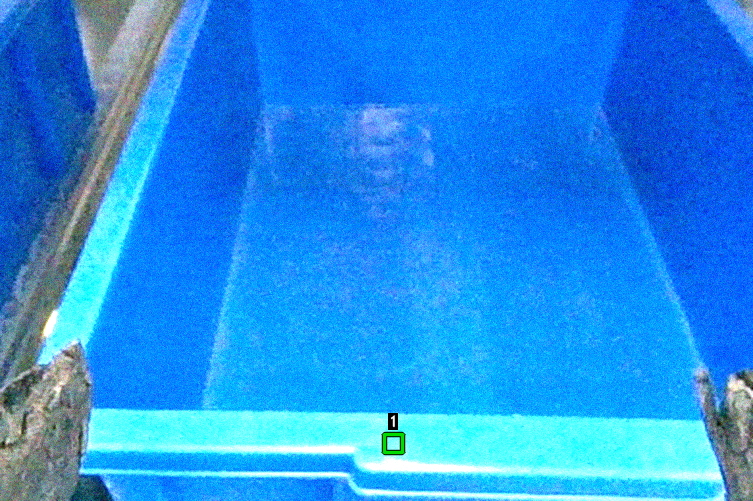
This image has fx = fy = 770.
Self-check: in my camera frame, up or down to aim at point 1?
down
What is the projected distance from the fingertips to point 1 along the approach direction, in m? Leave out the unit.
0.106
